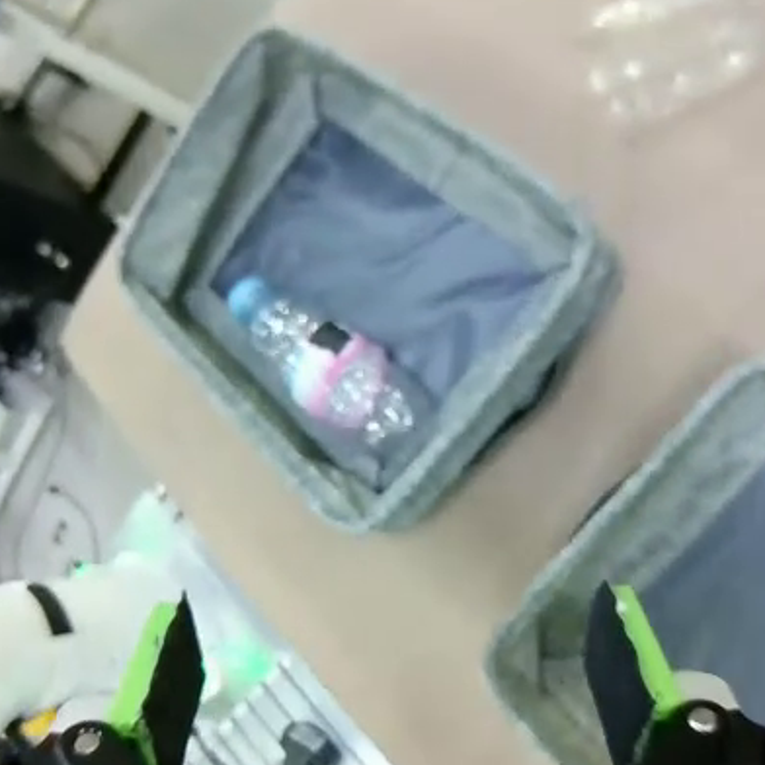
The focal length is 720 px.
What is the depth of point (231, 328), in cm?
52.9
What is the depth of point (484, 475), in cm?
43.0
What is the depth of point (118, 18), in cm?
204.4
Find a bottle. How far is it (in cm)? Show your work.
Position in the image: (334, 369)
Edge pixels: (296, 403), (339, 326)
Size in the image = sqrt((339 - 296)^2 + (403 - 326)^2) = 88 px
Real size: about 5.3 cm
Distance = focal length * real size / size in the image = 720 * 5.3 / 88 = 43.4 cm
